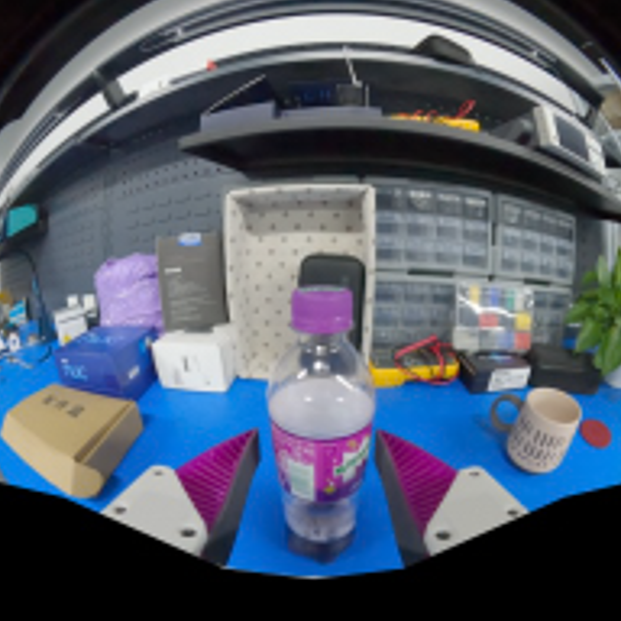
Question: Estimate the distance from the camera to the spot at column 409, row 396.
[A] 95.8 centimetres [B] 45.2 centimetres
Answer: B

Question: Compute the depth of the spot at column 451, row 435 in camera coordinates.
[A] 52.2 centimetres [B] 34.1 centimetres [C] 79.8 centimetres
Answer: B

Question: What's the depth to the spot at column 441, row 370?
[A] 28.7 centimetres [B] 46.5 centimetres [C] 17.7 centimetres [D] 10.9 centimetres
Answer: B

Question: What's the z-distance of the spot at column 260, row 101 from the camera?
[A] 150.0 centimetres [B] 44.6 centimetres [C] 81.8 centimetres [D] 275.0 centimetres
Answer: B

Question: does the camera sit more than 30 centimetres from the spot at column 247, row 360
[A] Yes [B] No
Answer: A

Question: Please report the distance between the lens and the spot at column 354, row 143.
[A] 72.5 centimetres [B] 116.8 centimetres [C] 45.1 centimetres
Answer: C

